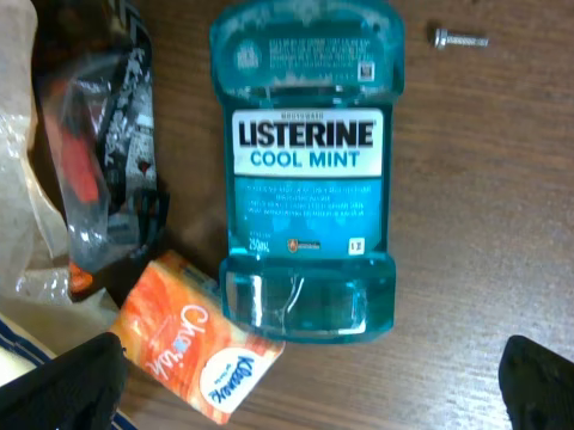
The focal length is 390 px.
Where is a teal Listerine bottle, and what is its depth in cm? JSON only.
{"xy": [307, 54], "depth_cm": 13.4}
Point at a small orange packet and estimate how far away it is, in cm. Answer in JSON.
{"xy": [209, 360], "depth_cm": 18.0}
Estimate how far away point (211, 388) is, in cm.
18.3
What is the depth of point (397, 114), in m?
0.173
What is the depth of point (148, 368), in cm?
18.3
